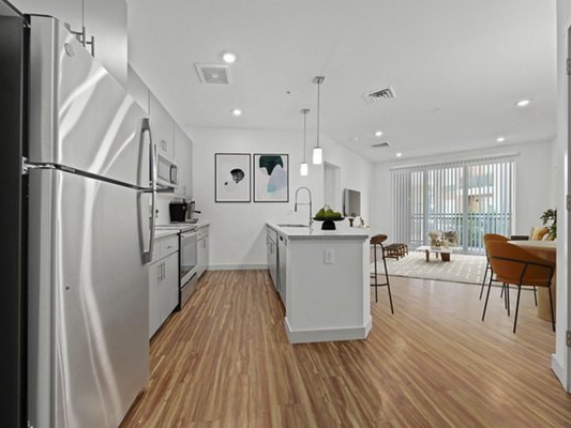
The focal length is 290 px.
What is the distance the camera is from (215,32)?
2745 mm

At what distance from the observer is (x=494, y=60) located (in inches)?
132

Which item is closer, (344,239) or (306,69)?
(344,239)

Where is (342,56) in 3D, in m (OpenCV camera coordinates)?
(0.62, -1.73, 3.21)

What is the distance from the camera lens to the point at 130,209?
1.54 meters

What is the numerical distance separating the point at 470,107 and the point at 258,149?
3.74 metres

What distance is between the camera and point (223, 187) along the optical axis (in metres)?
5.77

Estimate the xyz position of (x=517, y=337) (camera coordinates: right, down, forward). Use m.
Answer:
(2.10, 1.12, 2.70)

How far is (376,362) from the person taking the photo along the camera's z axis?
2204 millimetres

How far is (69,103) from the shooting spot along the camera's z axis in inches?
40.3

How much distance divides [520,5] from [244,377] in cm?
363

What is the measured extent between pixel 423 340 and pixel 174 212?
3.81m

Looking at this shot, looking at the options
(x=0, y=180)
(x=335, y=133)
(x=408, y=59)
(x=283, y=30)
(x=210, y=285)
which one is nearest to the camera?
(x=0, y=180)

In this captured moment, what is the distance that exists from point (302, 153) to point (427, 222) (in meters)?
5.05

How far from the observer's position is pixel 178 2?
2351 millimetres

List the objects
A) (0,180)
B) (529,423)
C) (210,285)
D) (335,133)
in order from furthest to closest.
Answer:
(335,133), (210,285), (529,423), (0,180)

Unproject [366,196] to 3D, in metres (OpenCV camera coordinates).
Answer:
(2.54, -0.55, 9.19)

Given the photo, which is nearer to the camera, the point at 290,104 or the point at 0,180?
the point at 0,180

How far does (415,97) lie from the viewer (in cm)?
443

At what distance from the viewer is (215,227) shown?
18.9 feet

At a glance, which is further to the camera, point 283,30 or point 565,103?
point 283,30

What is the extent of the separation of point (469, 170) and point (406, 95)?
5.06m

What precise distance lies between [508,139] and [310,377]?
7.62m
